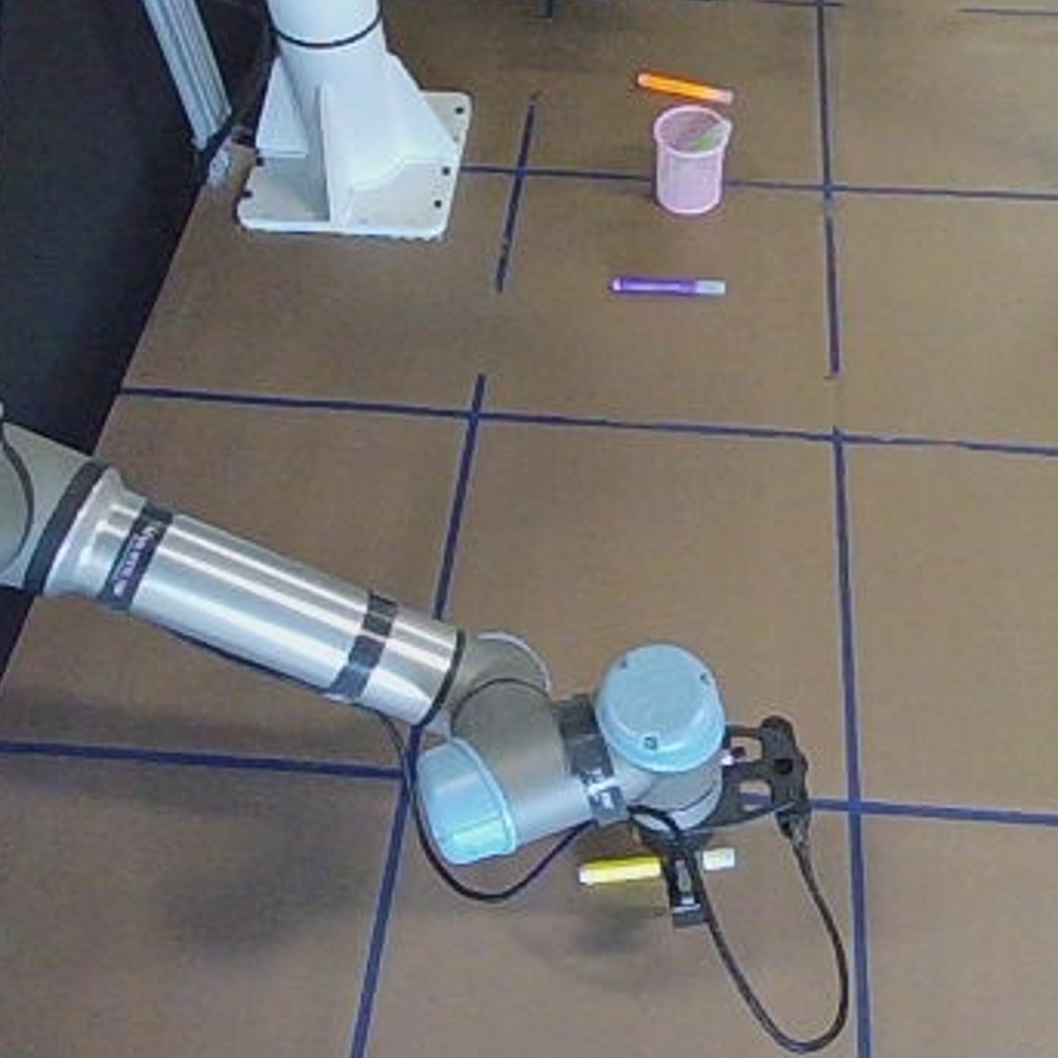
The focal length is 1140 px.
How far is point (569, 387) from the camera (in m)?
1.272
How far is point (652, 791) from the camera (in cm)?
71.3
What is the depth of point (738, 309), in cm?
134.7
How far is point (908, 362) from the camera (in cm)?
129.8
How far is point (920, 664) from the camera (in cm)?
108.7
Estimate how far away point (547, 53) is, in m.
1.626
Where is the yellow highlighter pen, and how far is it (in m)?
(630, 868), 0.970 m
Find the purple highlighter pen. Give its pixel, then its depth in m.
(624, 282), 1.366 m
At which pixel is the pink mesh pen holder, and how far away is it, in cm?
(689, 158), 138.9 cm
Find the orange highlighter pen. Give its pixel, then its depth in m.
(710, 94), 1.569 m
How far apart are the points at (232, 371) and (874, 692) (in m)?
0.781
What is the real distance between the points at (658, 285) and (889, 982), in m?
0.785
